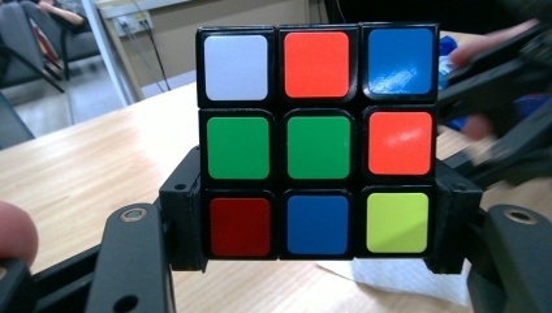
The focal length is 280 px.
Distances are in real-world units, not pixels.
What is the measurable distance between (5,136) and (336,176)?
1.782 metres

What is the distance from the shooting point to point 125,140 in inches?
14.42

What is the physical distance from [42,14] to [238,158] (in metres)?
3.396

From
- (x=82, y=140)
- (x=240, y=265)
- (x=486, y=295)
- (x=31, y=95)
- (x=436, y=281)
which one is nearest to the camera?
(x=486, y=295)

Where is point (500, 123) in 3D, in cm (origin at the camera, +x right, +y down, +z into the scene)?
(13.2, -2.0, 16.5)

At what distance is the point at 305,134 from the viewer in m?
0.074

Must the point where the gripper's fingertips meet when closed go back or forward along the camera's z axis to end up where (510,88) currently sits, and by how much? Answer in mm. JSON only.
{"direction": "forward", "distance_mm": 39}

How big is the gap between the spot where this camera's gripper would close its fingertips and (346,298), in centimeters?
10.7

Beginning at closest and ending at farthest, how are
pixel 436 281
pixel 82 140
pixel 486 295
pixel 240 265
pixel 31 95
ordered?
pixel 486 295 → pixel 436 281 → pixel 240 265 → pixel 82 140 → pixel 31 95

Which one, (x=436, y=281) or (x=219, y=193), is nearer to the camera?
(x=219, y=193)

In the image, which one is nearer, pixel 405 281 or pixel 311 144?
pixel 311 144

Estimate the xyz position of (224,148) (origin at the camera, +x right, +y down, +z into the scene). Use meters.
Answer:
(-0.014, -0.002, 0.076)

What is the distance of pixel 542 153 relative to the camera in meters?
0.123

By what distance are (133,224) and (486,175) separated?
14.5cm

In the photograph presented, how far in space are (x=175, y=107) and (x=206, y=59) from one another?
384 millimetres

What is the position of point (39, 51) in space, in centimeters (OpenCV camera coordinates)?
(-207.5, -92.3, 246.3)

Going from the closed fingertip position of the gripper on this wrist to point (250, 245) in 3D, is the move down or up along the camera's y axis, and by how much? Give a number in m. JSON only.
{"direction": "down", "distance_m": 0.023}

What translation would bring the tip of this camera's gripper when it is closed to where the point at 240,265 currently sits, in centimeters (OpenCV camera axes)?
(-3.5, 7.4, 8.7)

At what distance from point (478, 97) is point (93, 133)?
1.447ft

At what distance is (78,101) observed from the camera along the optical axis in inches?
91.89

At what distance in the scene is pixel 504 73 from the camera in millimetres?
150

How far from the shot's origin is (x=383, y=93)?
0.072 m

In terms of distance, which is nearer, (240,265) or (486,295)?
(486,295)

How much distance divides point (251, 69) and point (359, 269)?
0.522 feet

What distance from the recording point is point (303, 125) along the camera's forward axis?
0.242ft

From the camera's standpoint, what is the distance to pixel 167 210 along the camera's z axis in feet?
0.241

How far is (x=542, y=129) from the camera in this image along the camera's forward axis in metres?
0.124
